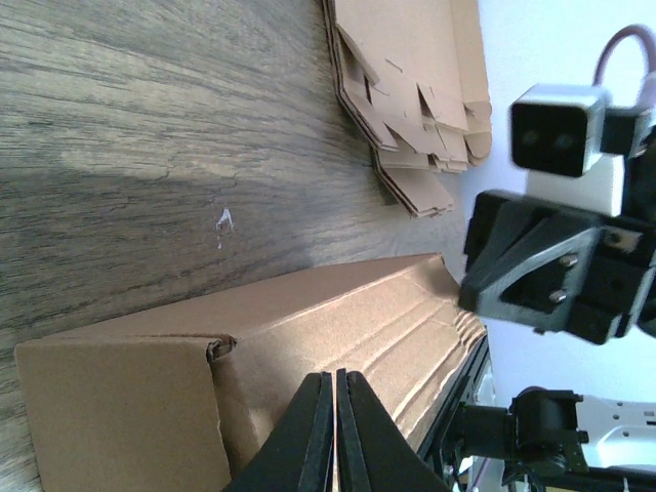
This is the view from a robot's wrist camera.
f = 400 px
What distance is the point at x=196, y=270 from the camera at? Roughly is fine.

0.19 m from the camera.

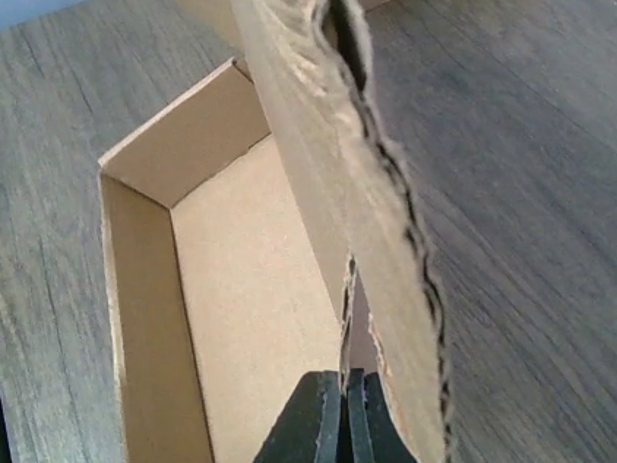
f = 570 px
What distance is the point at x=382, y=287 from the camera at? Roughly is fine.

0.07 m from the camera.

